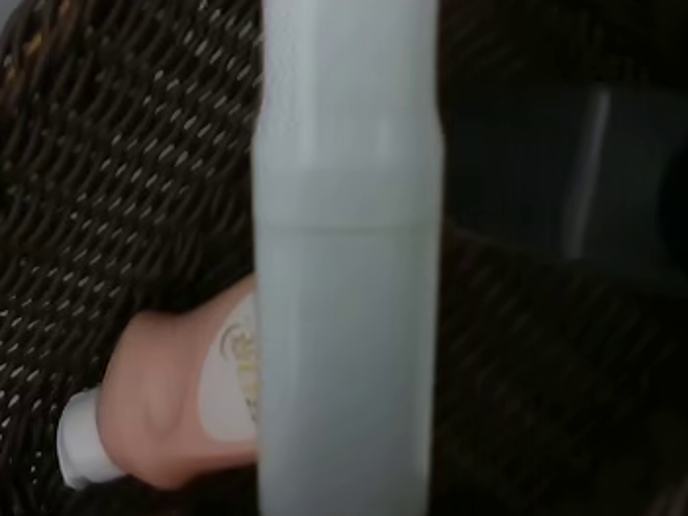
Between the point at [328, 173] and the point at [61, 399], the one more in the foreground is the point at [328, 173].
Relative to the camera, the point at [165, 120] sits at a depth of 32.9 cm.
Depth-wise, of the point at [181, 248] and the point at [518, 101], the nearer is the point at [518, 101].
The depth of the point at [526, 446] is 32.3 cm.
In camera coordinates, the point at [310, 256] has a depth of 9.2 cm.
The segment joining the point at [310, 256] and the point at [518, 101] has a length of 14.4 cm.
